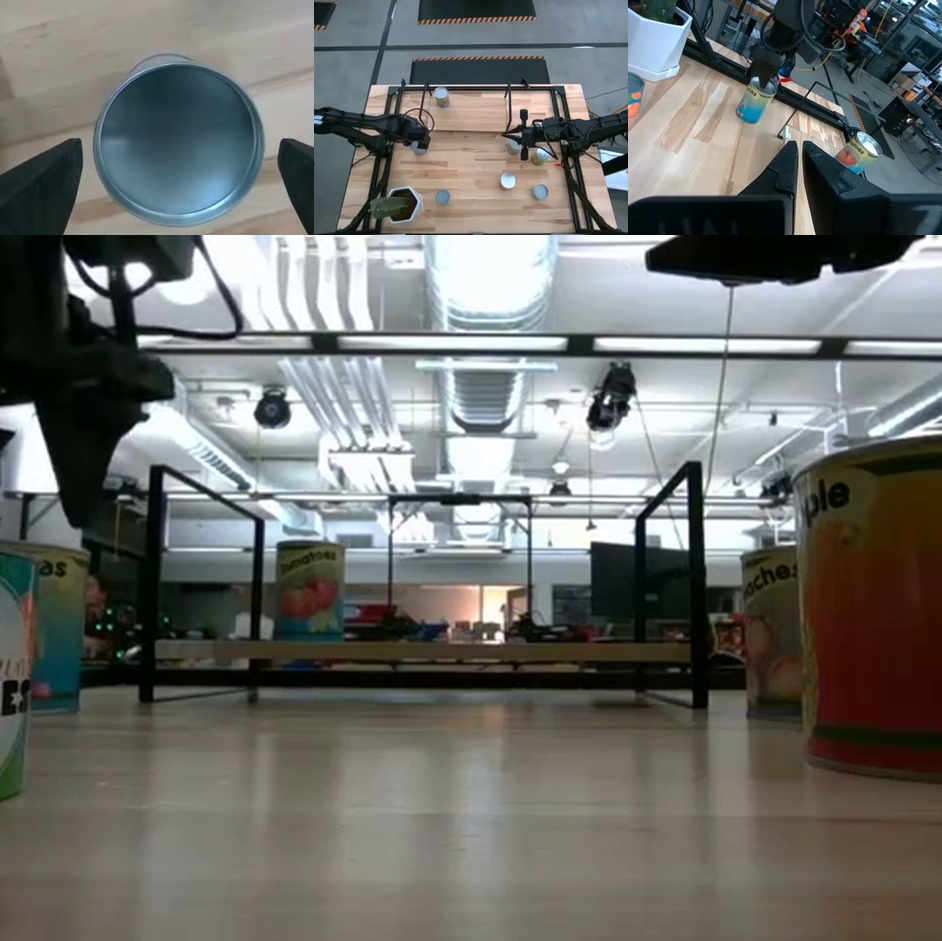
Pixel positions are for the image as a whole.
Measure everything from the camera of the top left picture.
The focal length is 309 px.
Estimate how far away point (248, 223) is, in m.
0.247
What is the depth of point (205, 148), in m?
0.127
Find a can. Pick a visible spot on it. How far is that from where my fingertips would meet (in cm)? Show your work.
Where the fingertips would meet: at (182, 151), depth ≈ 11.0 cm
Can: at (178, 150), depth ≈ 12.7 cm
Forward = object depth − fingertip depth = 12.7 − 11.0 = 1.7 cm
Right of the fingertips ≈ 0.0 cm
Down from the fingertips ≈ 0.3 cm
Total distance = √(forward² + right² + down²) = √(1.7² + 0.0² + 0.3²) = 1.7 cm
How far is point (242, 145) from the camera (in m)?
0.125
